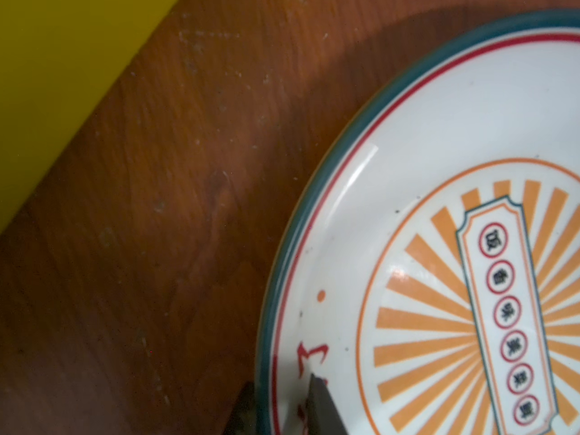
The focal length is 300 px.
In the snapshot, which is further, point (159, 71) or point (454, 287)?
point (454, 287)

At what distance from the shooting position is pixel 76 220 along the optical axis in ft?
0.296

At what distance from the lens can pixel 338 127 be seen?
0.105 meters

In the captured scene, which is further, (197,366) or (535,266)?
(535,266)

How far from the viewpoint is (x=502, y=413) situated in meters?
0.127

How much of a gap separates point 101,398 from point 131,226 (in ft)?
0.174

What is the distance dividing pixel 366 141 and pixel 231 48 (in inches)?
1.99

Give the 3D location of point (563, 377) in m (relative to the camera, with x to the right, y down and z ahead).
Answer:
(0.119, 0.065, 0.134)

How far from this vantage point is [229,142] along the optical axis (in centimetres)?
9.8

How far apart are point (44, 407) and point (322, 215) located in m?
0.102

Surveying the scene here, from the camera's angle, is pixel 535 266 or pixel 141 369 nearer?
pixel 141 369

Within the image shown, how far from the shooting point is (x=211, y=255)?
0.330 ft

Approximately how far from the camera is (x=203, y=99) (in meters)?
0.095

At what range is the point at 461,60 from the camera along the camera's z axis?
0.311 feet

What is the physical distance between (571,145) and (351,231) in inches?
3.69

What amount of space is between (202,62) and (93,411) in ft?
0.359

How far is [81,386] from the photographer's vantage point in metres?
0.094

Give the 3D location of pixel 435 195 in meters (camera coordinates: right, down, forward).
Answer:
(0.052, -0.007, 0.109)

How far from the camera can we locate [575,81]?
106 millimetres

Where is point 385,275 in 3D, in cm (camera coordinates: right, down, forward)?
(3.4, 1.9, 10.8)
